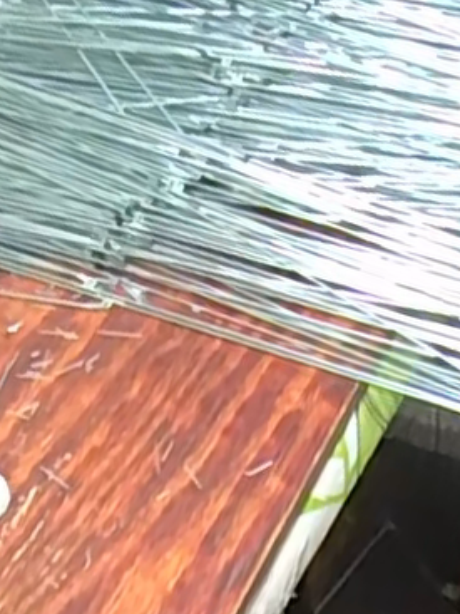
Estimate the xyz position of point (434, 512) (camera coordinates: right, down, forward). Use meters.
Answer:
(0.249, 0.249, 1.228)

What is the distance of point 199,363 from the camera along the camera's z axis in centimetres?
49.7

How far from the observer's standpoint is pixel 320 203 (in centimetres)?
54.4

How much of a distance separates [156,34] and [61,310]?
0.199 meters

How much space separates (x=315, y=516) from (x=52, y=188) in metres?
0.240

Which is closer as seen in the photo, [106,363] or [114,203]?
[106,363]

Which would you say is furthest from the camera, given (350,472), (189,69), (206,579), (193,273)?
(189,69)

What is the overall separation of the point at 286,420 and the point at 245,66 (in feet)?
0.792

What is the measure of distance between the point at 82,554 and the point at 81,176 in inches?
8.93

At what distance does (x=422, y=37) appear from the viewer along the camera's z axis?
601 mm

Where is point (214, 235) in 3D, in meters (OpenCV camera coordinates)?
(-0.008, -0.040, 0.537)

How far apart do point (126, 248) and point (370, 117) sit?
0.162 meters

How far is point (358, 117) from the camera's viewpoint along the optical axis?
0.565 meters

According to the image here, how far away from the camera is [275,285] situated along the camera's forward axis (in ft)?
1.703

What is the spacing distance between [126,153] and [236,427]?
188mm

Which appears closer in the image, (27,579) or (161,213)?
(27,579)

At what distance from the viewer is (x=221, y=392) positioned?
487mm

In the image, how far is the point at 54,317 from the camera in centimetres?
52.7

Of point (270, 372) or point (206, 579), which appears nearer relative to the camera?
point (206, 579)

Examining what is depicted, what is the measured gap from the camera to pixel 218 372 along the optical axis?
0.495 metres

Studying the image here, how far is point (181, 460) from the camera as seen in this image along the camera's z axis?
1.504ft

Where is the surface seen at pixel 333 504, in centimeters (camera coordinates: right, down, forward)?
(4.9, 9.2, 47.1)

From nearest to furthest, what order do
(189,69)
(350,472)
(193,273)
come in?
1. (350,472)
2. (193,273)
3. (189,69)
